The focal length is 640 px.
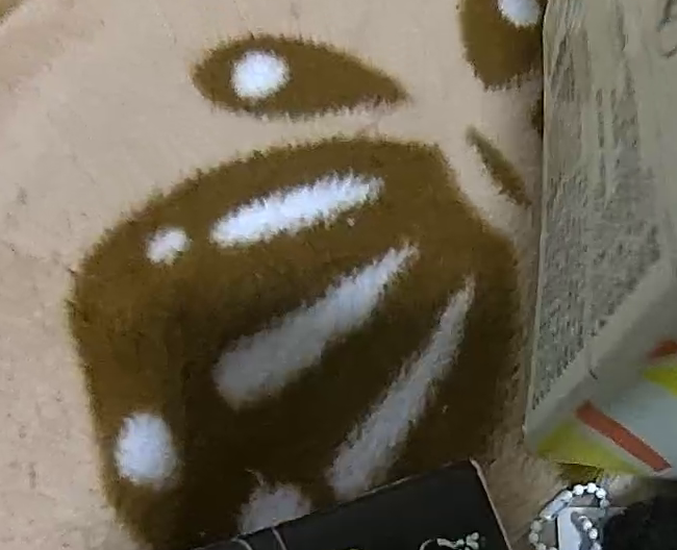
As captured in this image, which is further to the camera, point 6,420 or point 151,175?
point 151,175

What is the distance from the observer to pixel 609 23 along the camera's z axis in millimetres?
102

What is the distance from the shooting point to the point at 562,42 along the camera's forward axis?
153 millimetres

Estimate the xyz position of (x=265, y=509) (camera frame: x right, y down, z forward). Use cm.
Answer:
(-1.6, 5.1, 13.3)

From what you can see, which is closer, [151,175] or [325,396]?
[325,396]

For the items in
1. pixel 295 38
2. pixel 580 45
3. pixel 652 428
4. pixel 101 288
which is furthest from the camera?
pixel 295 38

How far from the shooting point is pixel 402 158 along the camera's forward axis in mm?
173

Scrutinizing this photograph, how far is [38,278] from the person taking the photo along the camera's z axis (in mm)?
159

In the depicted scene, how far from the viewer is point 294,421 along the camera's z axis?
0.463 ft

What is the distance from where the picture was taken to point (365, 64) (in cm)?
19.1

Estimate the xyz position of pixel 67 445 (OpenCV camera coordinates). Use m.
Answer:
(-0.064, 0.038, 0.139)

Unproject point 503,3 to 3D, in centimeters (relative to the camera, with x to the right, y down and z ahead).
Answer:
(5.5, -9.7, 20.5)

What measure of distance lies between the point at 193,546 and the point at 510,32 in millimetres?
180

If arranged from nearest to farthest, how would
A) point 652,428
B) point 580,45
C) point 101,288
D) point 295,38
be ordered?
point 652,428, point 580,45, point 101,288, point 295,38

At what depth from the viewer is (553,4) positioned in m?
0.172

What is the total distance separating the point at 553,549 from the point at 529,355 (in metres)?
0.046

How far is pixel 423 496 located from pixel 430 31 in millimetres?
152

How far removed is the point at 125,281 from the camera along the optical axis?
0.514 ft

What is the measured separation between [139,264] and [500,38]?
0.434ft

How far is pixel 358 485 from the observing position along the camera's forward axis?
5.33 inches

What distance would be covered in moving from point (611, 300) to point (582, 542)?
6.7 cm

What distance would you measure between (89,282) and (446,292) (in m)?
0.090

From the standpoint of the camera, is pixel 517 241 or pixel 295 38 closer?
pixel 517 241
